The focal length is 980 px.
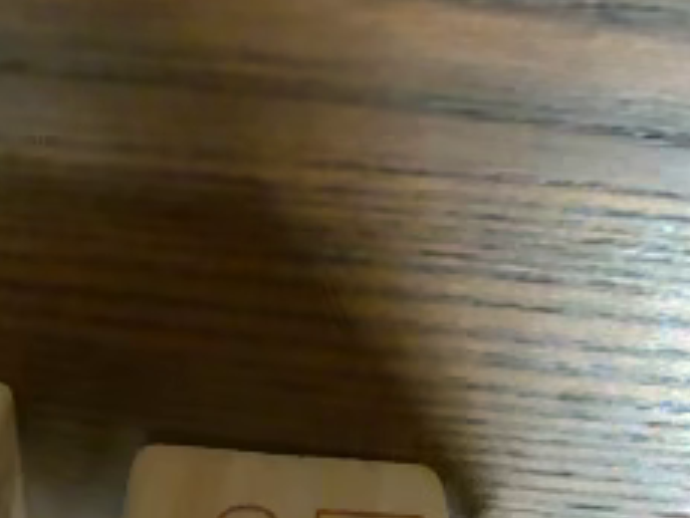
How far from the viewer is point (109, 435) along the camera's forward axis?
94mm

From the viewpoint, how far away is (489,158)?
78mm

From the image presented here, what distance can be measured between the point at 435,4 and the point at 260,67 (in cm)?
1.3

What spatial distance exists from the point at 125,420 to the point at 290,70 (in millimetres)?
39

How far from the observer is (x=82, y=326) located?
3.41 inches

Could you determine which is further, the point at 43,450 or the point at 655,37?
the point at 43,450

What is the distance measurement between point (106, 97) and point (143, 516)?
3.6 cm

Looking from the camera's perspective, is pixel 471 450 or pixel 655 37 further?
pixel 471 450

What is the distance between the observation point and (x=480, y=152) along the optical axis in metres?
0.08

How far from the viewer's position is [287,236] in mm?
82

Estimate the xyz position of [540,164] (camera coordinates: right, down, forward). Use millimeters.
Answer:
(15, -7, 79)

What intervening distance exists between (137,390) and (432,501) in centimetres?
2.9

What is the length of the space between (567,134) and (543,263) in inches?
0.46

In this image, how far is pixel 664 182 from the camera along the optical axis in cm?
8.0

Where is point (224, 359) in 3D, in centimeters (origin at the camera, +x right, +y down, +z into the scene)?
(-1.1, 0.9, 8.9)

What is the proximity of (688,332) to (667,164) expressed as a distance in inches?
0.66

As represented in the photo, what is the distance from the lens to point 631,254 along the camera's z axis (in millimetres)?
83

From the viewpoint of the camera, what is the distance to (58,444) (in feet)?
0.31

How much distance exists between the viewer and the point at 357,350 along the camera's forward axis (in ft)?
0.29

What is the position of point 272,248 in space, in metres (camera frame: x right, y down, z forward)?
(-0.006, -0.001, 0.082)
